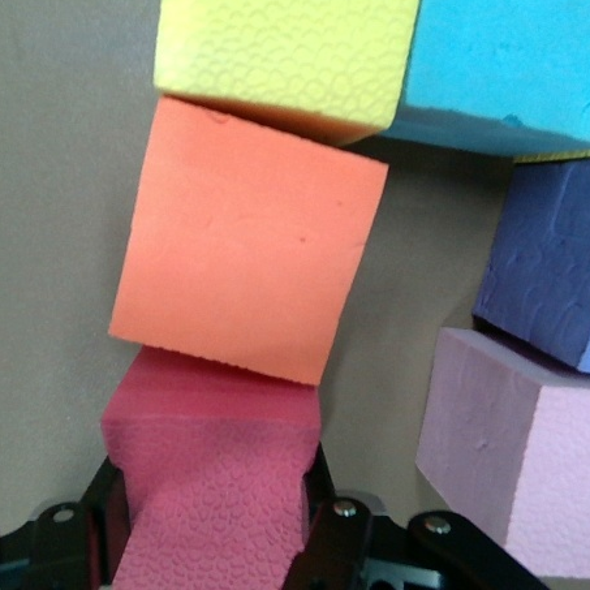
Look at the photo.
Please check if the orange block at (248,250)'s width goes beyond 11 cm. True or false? False.
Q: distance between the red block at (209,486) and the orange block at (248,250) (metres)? It's about 0.062 m.
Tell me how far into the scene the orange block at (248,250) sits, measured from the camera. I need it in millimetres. 128 mm, roughly.
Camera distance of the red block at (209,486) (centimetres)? Roughly 13.0 cm from the viewpoint.
